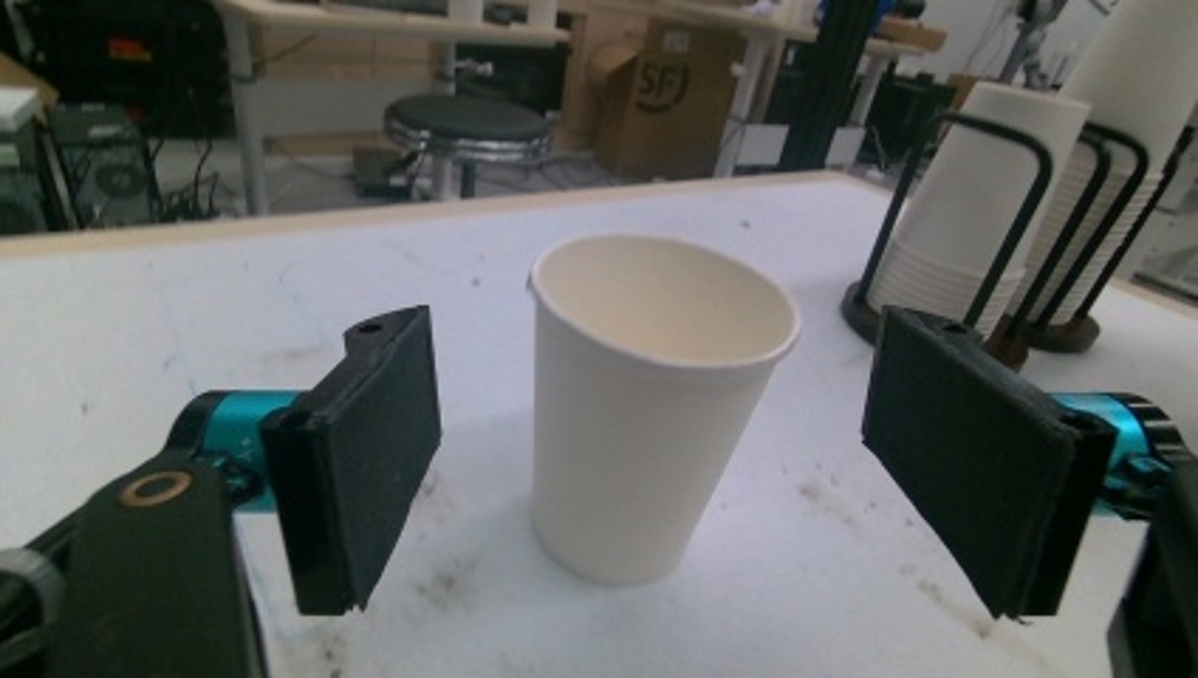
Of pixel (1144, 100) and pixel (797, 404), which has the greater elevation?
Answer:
Pixel (1144, 100)
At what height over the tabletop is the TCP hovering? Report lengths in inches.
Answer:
4 inches
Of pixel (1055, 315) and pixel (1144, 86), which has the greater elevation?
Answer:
Pixel (1144, 86)
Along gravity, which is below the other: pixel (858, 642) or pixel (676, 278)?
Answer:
Pixel (858, 642)
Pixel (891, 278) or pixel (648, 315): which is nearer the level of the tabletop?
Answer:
Pixel (891, 278)
